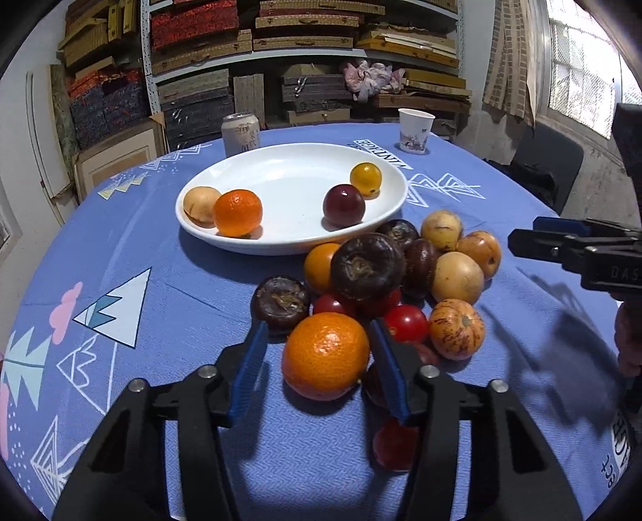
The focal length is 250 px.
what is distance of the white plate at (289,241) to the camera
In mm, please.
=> Roughly 168 mm
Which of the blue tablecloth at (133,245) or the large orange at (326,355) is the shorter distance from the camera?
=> The large orange
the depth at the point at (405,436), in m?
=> Roughly 0.084 m
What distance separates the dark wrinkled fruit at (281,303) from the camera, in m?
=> Roughly 0.152 m
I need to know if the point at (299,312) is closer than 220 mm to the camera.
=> Yes
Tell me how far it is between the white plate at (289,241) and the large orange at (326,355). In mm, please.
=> Roughly 88 mm
